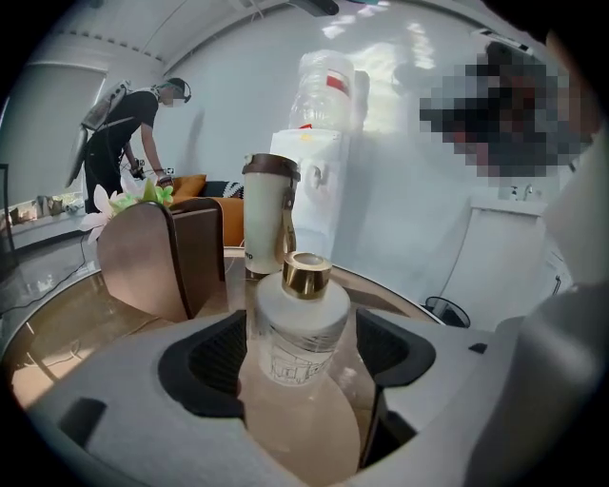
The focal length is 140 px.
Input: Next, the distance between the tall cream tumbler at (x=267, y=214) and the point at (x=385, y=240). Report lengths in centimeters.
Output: About 75.3 centimeters.
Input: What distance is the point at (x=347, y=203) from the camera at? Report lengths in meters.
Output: About 0.764 meters.
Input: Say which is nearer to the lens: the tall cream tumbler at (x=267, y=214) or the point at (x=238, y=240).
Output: The tall cream tumbler at (x=267, y=214).
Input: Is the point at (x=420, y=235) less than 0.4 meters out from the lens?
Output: No.
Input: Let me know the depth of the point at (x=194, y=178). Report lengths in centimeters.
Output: About 92.3 centimeters.
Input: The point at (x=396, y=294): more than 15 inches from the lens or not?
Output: No.
